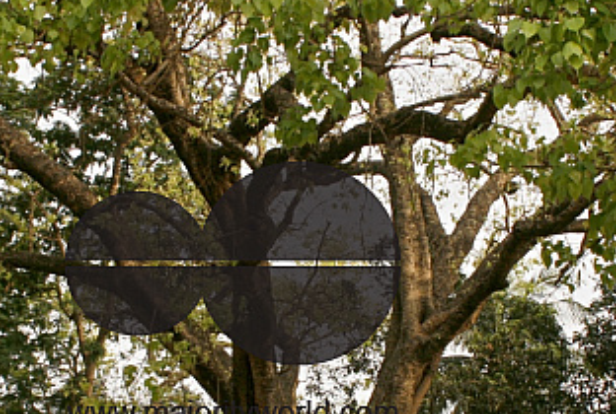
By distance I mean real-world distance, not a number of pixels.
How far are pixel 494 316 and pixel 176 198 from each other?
6.26 meters

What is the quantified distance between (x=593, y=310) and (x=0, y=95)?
11.1 meters

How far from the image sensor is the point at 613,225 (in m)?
8.91

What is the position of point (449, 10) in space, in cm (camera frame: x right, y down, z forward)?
(101, -141, 918)

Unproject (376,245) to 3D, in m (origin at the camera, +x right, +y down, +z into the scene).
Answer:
(0.82, 0.47, 15.14)

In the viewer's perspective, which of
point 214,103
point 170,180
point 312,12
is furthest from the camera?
point 170,180

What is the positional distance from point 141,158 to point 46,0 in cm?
1145

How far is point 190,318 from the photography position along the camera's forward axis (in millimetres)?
16048

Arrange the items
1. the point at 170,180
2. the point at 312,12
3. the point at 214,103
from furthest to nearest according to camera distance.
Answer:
1. the point at 170,180
2. the point at 214,103
3. the point at 312,12

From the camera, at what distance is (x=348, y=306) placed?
1520 cm

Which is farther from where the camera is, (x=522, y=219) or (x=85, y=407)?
(x=85, y=407)

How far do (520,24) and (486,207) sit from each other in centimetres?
1006

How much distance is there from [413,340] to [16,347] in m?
8.86

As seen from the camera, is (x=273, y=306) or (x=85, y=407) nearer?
(x=273, y=306)

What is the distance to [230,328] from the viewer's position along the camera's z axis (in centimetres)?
1487

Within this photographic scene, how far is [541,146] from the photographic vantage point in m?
10.2

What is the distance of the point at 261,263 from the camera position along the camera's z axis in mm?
14218

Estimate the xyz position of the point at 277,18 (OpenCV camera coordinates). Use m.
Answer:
(-0.25, -1.47, 9.91)

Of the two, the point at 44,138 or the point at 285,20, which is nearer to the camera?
the point at 285,20

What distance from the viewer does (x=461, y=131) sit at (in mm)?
13263

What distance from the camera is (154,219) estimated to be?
49.8 feet

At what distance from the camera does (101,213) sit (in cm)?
1443

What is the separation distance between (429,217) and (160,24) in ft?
19.0
